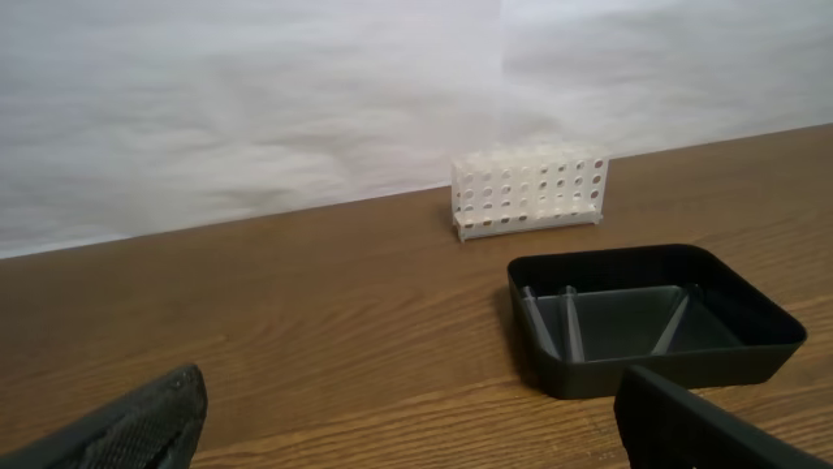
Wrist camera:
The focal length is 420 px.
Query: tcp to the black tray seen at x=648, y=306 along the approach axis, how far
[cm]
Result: 25.0
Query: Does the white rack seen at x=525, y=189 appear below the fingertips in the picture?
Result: no
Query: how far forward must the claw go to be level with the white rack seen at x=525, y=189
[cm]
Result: 39.5
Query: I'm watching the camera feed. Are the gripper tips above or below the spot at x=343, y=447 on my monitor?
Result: above
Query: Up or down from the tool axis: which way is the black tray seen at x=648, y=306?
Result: down
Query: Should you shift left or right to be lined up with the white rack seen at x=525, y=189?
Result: right
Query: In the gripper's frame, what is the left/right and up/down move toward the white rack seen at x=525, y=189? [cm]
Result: 12.4 right and 9.4 down
